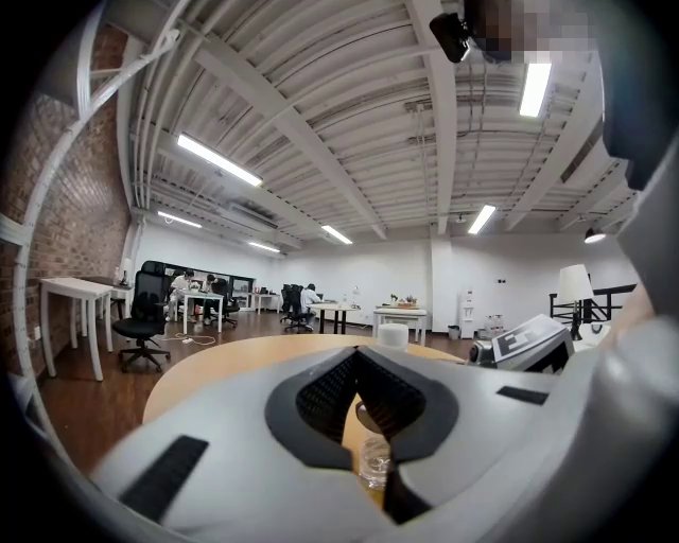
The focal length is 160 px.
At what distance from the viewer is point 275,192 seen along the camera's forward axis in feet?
9.864

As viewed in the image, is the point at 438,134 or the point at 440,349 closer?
the point at 438,134

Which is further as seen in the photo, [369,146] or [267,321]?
[267,321]

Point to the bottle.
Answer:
(375, 458)

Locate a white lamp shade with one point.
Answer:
(575, 283)

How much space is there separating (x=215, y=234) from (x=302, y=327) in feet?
12.571

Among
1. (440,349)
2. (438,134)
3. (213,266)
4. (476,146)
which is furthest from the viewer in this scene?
(213,266)

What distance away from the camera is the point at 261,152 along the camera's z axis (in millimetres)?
1942

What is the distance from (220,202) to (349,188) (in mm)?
3219

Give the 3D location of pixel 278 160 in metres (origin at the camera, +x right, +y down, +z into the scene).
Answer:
(-1.217, -1.703, 2.164)

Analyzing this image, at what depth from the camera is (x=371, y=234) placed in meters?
4.947

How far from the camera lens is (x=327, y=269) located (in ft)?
17.599

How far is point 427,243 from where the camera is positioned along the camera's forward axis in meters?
4.236

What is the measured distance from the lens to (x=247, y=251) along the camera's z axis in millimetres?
4981

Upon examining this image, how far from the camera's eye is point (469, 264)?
361.4 cm

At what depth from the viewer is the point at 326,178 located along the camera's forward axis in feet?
8.680

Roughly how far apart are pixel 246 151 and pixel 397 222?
377.2 centimetres

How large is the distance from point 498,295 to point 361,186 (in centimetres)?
416.7

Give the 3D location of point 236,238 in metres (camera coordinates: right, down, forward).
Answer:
(-3.747, -0.887, 4.372)
